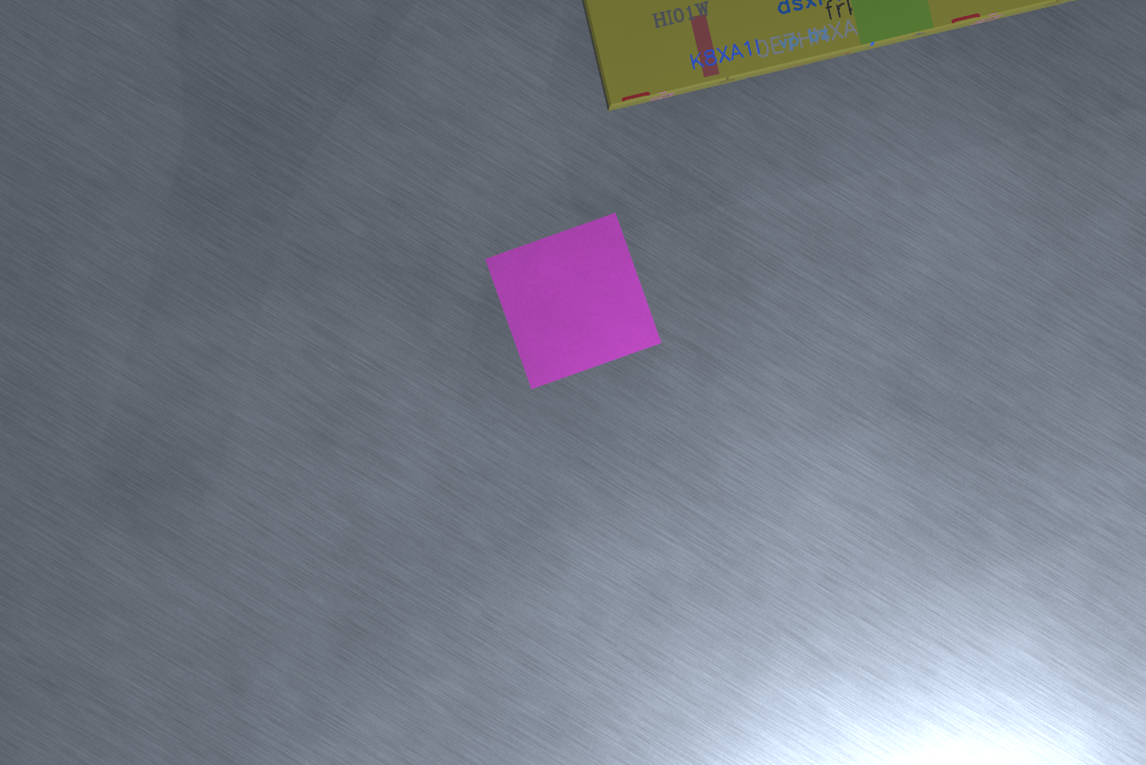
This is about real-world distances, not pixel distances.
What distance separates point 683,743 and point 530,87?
211 millimetres

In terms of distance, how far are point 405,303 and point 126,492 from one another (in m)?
0.106

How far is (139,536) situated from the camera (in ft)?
3.552

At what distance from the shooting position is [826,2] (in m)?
1.042

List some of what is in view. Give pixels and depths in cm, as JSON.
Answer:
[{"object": "cube", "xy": [573, 300], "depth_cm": 103.8}]

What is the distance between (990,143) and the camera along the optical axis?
107.8 cm

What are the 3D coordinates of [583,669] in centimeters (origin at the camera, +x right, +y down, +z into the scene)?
(0.3, 9.0, 108.5)

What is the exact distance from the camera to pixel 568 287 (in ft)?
3.406

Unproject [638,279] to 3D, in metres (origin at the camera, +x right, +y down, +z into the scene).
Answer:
(0.020, -0.031, 1.038)

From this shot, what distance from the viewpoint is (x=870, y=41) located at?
3.422 feet

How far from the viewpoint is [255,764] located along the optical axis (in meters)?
1.086

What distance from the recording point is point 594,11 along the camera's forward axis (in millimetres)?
1042

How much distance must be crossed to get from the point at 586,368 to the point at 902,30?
0.140 meters

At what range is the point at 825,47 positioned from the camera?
104.3 centimetres

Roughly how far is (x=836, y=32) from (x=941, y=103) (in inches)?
2.08
